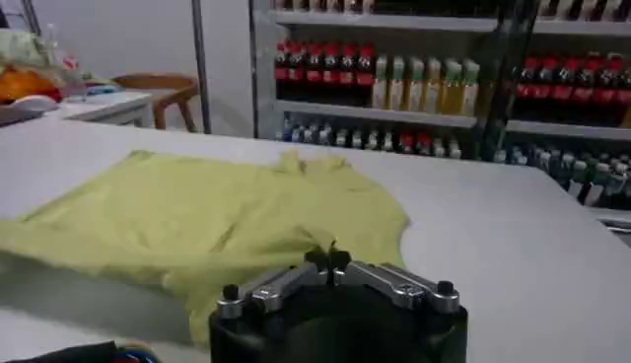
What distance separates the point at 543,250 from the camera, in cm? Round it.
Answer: 42 cm
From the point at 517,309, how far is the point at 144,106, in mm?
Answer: 1291 mm
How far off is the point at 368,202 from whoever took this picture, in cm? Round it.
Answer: 51 cm
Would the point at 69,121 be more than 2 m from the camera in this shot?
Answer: no
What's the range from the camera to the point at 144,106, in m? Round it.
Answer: 1.20 m
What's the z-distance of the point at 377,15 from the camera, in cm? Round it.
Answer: 125 cm
